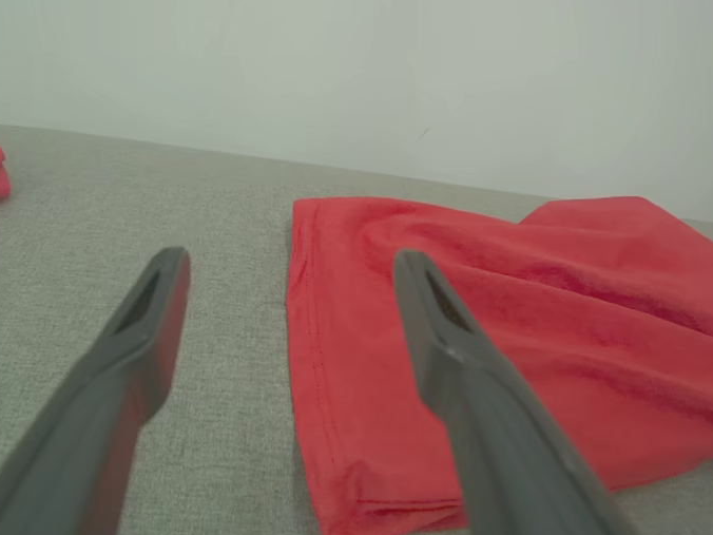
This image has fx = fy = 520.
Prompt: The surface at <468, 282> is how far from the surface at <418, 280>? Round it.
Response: A string stretched from the surface at <418, 280> to the surface at <468, 282> would measure 0.21 meters.

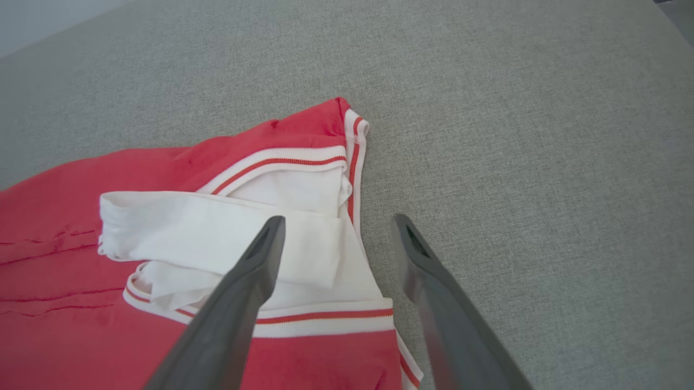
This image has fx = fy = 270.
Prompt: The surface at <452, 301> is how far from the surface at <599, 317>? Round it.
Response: A string stretched from the surface at <599, 317> to the surface at <452, 301> would measure 0.14 meters.

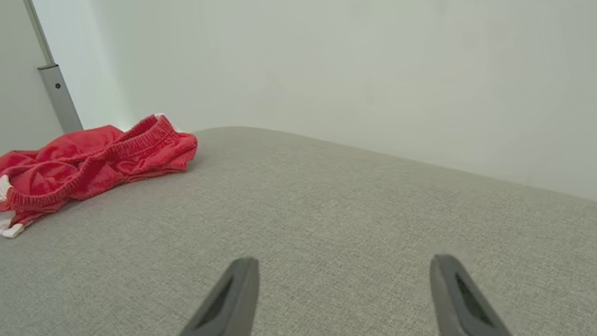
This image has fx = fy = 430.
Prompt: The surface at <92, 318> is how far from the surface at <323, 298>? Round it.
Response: A string stretched from the surface at <323, 298> to the surface at <92, 318> would measure 0.15 meters.

